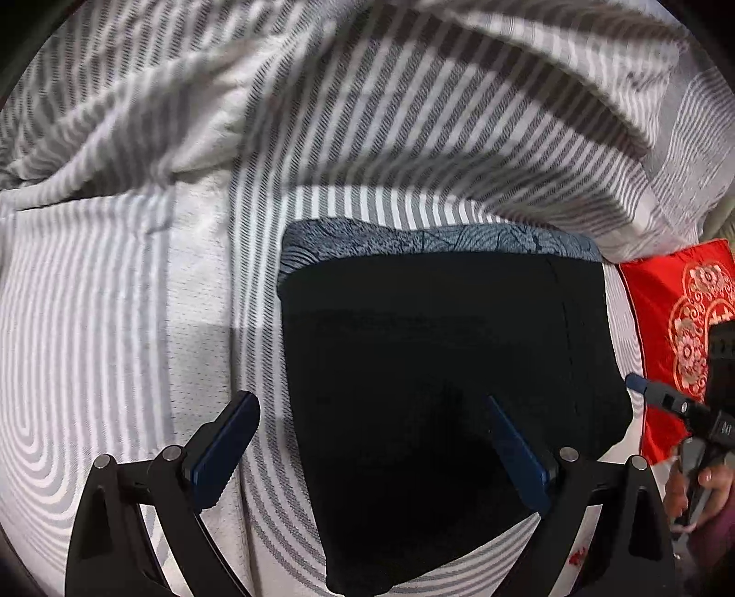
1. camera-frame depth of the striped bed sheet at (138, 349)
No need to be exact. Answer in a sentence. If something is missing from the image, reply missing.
The striped bed sheet at (138, 349) appears at a camera distance of 5 in.
